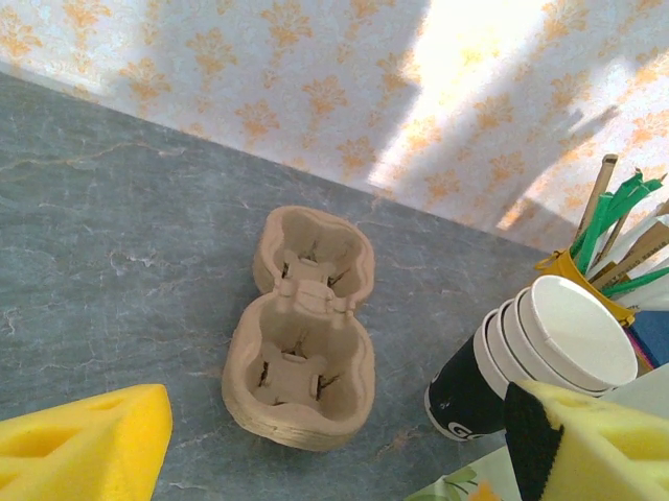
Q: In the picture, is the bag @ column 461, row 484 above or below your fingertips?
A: below
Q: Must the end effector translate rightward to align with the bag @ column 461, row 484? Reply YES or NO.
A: YES
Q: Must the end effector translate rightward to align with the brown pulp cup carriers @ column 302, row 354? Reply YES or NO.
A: NO
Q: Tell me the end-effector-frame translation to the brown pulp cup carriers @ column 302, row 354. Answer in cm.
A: 2.6 centimeters left; 15.2 centimeters down; 19.8 centimeters forward
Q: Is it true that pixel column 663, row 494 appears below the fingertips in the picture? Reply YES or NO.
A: YES
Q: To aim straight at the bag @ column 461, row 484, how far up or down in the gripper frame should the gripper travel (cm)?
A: 17.8 centimeters down
